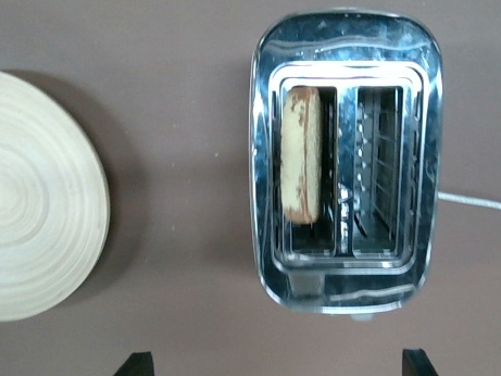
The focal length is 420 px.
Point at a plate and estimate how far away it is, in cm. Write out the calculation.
Location: (33, 189)
Opposite edges: (33, 86), (33, 315)
Apparent span = 315 - 86 = 229 px
True span: about 27.6 cm
Depth = focal length * true span / apparent span = 420 * 27.6 / 229 = 50.6 cm
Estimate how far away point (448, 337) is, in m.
0.568
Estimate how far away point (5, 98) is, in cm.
46.2
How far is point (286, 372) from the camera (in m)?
0.576
